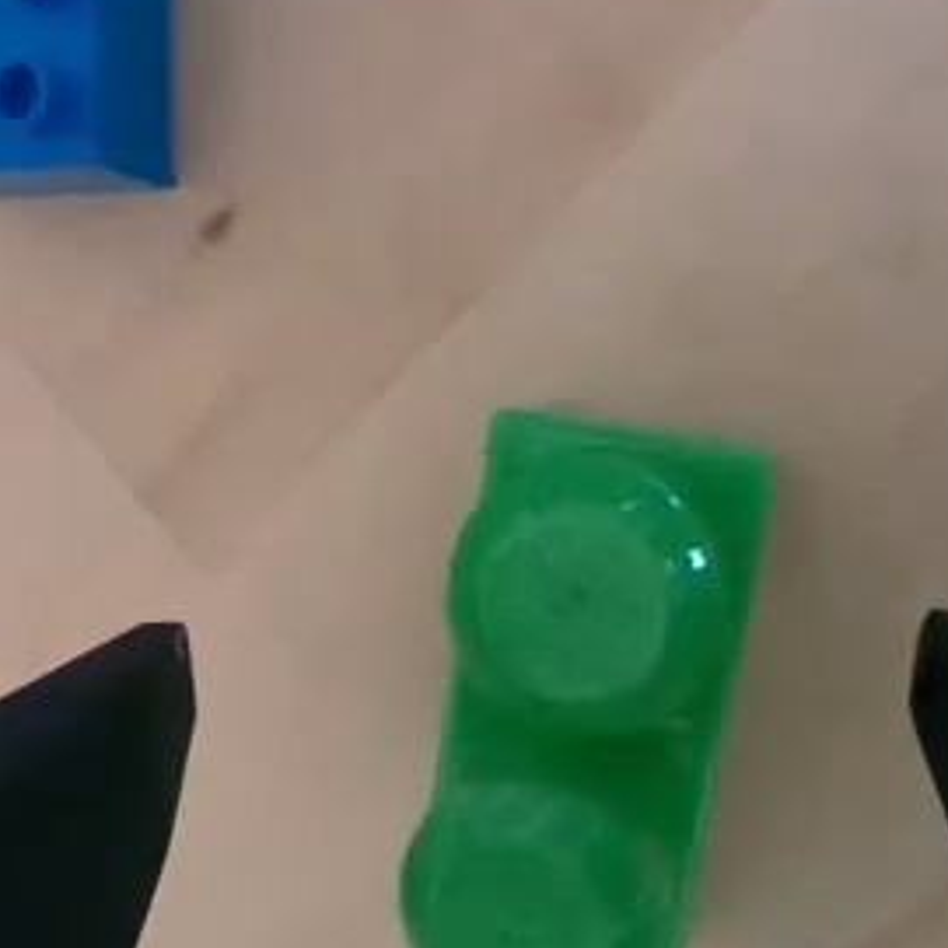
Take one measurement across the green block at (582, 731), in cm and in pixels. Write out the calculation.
Real size ≈ 3.0 cm
Edge pixels: (449, 709), (718, 754)
Size in pixels = √((718 − 449)² + (754 − 709)²) = 273 px
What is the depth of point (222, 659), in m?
0.156
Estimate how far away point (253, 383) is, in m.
0.153
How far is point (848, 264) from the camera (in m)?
0.131
